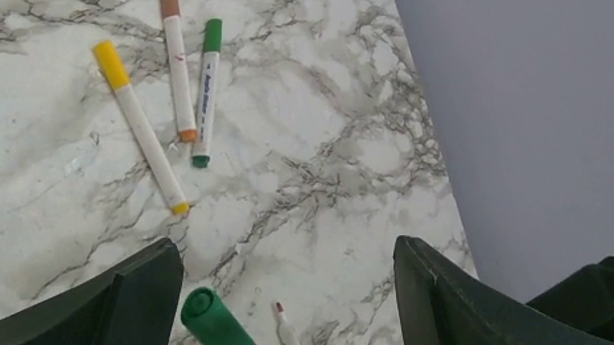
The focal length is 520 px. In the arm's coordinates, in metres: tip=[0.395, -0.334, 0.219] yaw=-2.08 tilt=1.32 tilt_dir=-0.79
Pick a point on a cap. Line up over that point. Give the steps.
Cap: at (205, 315)
Where the gripper would land: (20, 298)
Offset right in the picture ≈ -0.015 m (measured parallel to the ground, though from here the point appears right of the landing spot)
Offset up in the picture ≈ -0.019 m
Picture right, in the arm's axes = (cos(yaw), sin(yaw)) = (cos(-2.08), sin(-2.08)) = (-0.487, -0.873)
Picture up, in the arm's axes = (-sin(yaw), cos(yaw)) = (0.873, -0.487)
Move = offset right × picture right + offset up × picture up = -0.015 × (-0.487, -0.873) + (-0.019) × (0.873, -0.487) = (-0.009, 0.022) m
Goal = tip + move = (0.395, -0.334) + (-0.009, 0.022) = (0.386, -0.312) m
Distance to move = √((-0.009)² + 0.022²) = 0.024 m
Lined up before moving (within 0.02 m)? 0.024 ≥ 0.02, so no
